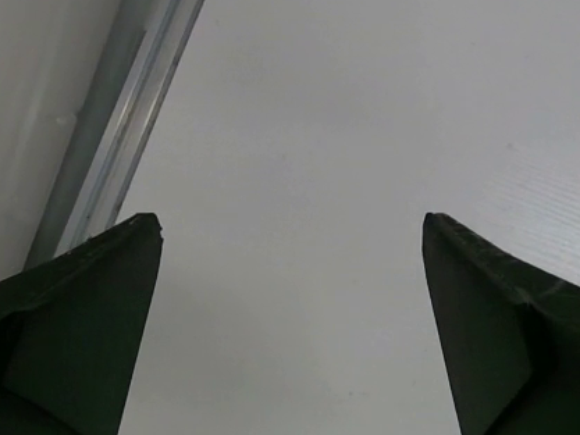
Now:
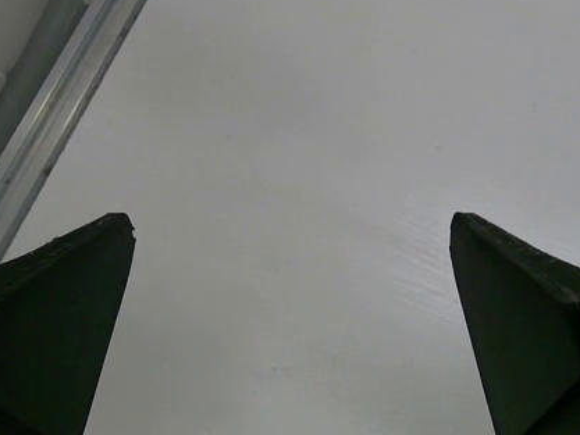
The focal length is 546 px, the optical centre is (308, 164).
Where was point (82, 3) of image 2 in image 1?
[141, 29]
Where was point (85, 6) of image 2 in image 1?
[143, 32]
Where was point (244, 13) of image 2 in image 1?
[291, 20]
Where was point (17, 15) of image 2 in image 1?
[82, 51]
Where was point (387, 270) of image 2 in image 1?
hidden
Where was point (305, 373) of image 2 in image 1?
[382, 381]
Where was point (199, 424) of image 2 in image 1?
out of view
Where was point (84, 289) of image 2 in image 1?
on the gripper
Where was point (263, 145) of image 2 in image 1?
[321, 153]
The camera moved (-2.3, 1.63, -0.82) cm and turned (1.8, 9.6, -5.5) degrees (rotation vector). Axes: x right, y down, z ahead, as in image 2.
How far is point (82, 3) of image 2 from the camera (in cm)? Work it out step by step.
In image 1: (141, 29)
Lens distortion: small
Without the rotation = (141, 29) rotated by (-1.8, -9.6, 5.5) degrees = (51, 18)
Shift in x = 51 - 82 = -31 px
Pixels from centre = 51 - 308 = -257 px
Depth = (focal length * move right - pixels from centre * move ahead) / shift = (546 * (-2.3) - (-257) * (-0.82)) / (-31) = (-1255.8 - 210.74) / (-31) = -1466.54 / (-31) = 47.3 cm
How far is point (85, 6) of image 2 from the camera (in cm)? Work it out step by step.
In image 1: (143, 32)
Lens distortion: small
Without the rotation = (143, 32) rotated by (-1.8, -9.6, 5.5) degrees = (53, 21)
Shift in x = 53 - 85 = -32 px
Pixels from centre = 53 - 308 = -255 px
Depth = (focal length * move right - pixels from centre * move ahead) / shift = (546 * (-2.3) - (-255) * (-0.82)) / (-32) = (-1255.8 - 209.1) / (-32) = -1464.9 / (-32) = 45.8 cm
